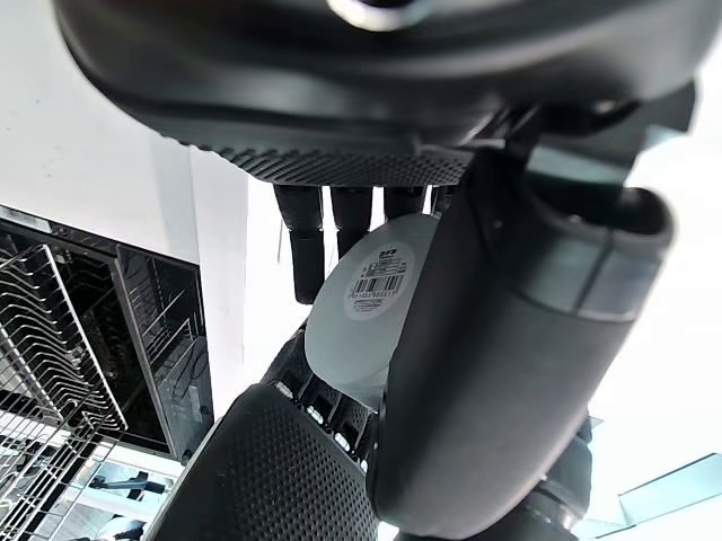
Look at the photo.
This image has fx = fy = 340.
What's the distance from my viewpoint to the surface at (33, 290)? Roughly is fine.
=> Roughly 406 mm
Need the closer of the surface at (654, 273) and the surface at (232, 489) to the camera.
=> The surface at (654, 273)
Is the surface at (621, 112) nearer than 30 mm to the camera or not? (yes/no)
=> No
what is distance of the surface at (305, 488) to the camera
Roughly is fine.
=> Roughly 117 mm
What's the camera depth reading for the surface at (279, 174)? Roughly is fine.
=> Roughly 87 mm
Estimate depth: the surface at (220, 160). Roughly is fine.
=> Roughly 213 mm
